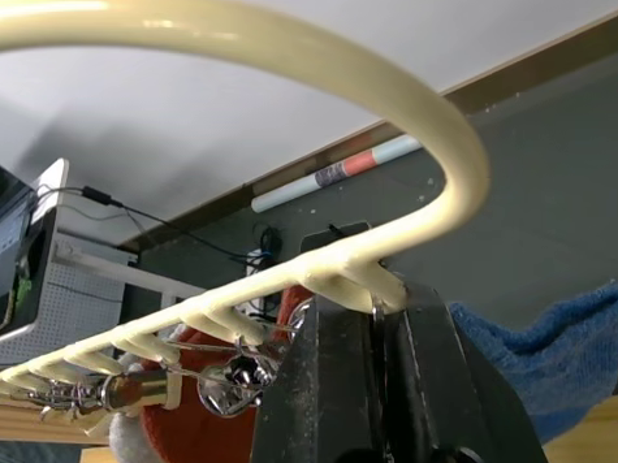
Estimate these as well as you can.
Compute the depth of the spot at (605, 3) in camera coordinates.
94.4 centimetres
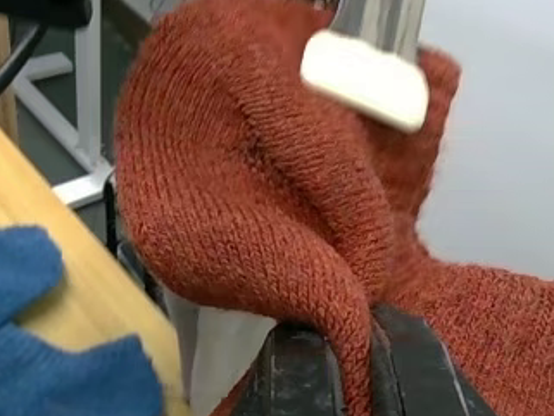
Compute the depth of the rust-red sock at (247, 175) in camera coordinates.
10.1 centimetres
